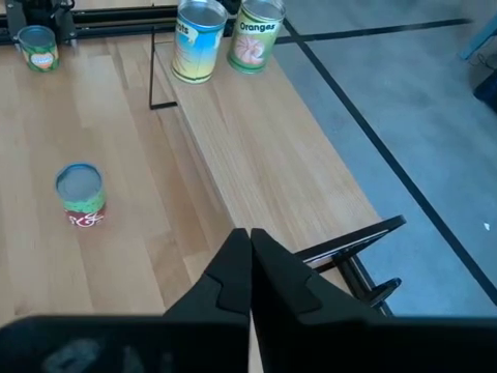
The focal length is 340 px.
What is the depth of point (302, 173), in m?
0.453
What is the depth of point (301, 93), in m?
2.110
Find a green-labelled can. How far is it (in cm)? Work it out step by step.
Position in the image: (36, 35)
Opposite edges: (34, 25), (42, 71)
Span in pixels = sqrt((42 - 34)**2 + (71 - 25)**2) = 47 px
Actual span ~ 8.7 cm
Distance from the camera = focal length * actual span / span in pixels = 340 * 8.7 / 47 = 62.9 cm
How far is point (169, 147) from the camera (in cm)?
62.1
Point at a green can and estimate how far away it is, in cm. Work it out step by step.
Position in the image: (255, 45)
Opposite edges: (235, 27), (274, 41)
Span in pixels = sqrt((274 - 235)**2 + (41 - 27)**2) = 41 px
Actual span ~ 6.2 cm
Distance from the camera = focal length * actual span / span in pixels = 340 * 6.2 / 41 = 51.4 cm
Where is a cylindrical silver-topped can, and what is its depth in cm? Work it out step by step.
Position in the image: (199, 22)
Opposite edges: (175, 38), (220, 43)
Span in pixels = sqrt((220 - 175)**2 + (43 - 38)**2) = 45 px
Actual span ~ 6.1 cm
Distance from the camera = focal length * actual span / span in pixels = 340 * 6.1 / 45 = 46.1 cm
